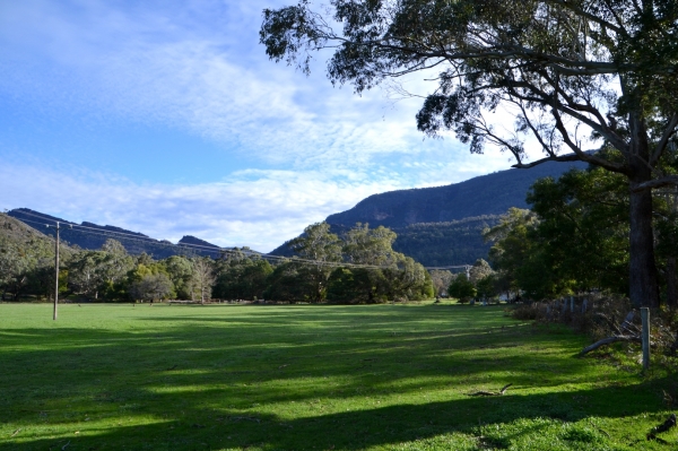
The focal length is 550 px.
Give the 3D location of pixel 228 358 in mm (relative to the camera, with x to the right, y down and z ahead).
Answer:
(-2944, 3562, 14672)

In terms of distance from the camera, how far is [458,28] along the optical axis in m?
13.4

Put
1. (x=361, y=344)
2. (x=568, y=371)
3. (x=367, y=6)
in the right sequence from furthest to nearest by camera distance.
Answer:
(x=361, y=344), (x=367, y=6), (x=568, y=371)

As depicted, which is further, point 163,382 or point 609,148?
point 609,148

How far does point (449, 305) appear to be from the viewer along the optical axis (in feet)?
223

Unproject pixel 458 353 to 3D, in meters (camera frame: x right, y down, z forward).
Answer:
(3.14, 3.36, 14.47)

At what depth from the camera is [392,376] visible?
1092cm

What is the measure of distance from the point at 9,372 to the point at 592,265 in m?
19.5

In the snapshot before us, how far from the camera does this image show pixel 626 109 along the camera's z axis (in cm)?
1351

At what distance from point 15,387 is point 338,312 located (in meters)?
38.4

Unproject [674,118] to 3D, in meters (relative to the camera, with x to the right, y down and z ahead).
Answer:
(9.73, -3.12, 15.95)

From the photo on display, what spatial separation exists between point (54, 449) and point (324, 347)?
1131 centimetres

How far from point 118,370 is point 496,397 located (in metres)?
8.88

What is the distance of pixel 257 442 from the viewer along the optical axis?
644cm

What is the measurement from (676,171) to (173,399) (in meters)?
19.4

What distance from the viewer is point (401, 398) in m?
8.77

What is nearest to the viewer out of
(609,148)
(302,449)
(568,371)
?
(302,449)

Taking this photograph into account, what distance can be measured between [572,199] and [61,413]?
2099cm

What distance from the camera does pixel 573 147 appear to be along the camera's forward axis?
17.1 metres

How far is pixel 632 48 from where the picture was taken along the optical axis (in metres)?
11.1

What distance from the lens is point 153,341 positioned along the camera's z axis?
789 inches

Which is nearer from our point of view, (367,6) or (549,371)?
(549,371)

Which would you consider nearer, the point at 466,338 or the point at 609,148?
the point at 466,338
